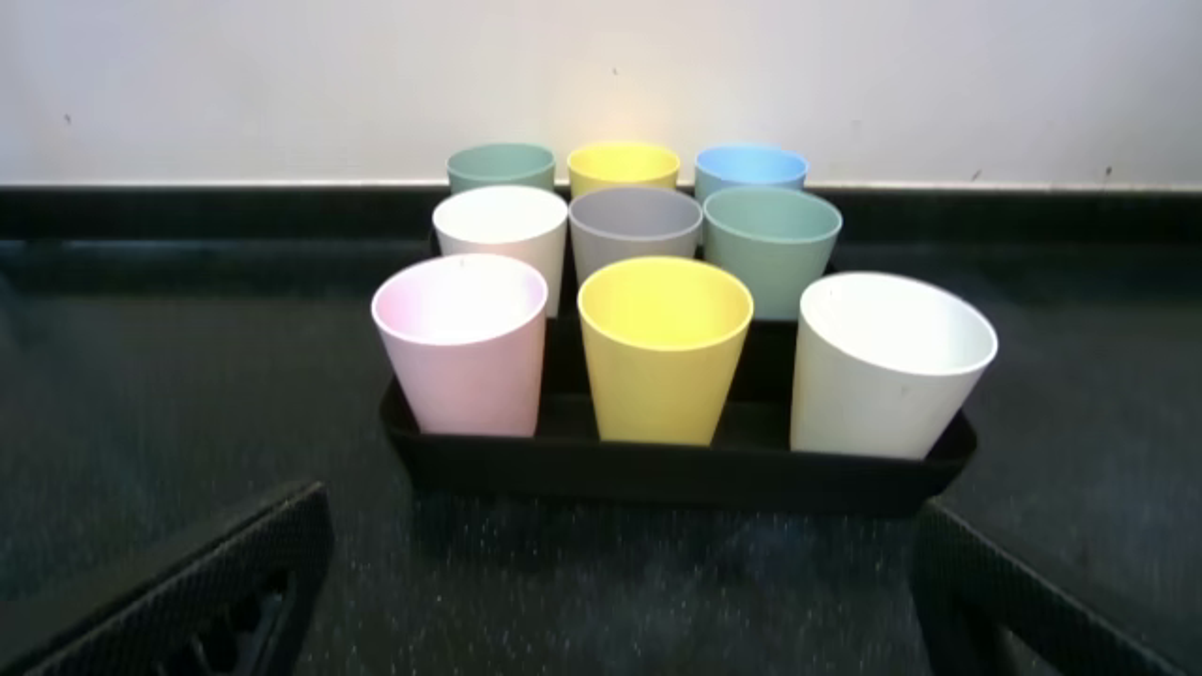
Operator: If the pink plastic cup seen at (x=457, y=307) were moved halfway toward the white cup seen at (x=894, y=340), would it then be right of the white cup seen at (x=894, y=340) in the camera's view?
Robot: No.
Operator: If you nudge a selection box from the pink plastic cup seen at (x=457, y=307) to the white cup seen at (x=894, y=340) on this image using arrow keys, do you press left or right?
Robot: Right.
